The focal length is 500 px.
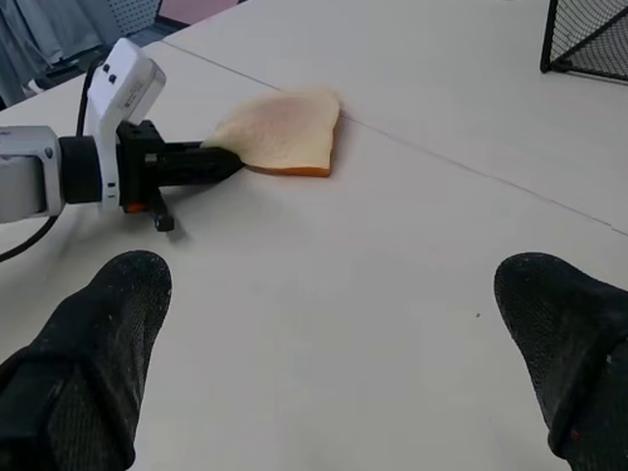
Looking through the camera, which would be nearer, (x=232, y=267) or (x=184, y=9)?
(x=232, y=267)

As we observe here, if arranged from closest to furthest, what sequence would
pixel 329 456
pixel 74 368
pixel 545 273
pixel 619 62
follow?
pixel 74 368
pixel 545 273
pixel 329 456
pixel 619 62

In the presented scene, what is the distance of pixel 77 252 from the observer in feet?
1.137

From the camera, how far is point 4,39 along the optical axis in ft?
3.748

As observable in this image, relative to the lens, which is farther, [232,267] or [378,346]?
[232,267]

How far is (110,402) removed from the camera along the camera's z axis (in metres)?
0.068

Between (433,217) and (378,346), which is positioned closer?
(378,346)

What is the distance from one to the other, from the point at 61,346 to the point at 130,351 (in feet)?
0.048

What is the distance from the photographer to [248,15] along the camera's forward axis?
2.223ft

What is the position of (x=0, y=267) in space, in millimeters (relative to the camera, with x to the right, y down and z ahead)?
(-228, 23, 346)

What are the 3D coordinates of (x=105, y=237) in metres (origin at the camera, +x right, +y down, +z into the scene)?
(-0.153, 0.001, 0.354)

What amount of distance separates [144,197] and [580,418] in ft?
1.048

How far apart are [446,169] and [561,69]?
158mm

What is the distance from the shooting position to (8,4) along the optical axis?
1.105m

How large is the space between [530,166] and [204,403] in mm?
254

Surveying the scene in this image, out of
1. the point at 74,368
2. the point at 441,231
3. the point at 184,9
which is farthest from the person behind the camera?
the point at 184,9

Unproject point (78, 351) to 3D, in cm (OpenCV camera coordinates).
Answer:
(-3.1, 1.5, 6.4)

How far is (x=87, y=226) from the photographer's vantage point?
36.8cm

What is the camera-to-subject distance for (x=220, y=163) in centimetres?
37.4

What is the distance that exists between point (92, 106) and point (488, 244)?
26.0 cm

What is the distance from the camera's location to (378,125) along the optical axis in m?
0.406

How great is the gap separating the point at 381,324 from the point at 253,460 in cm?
9.2

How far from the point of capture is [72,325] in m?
0.069
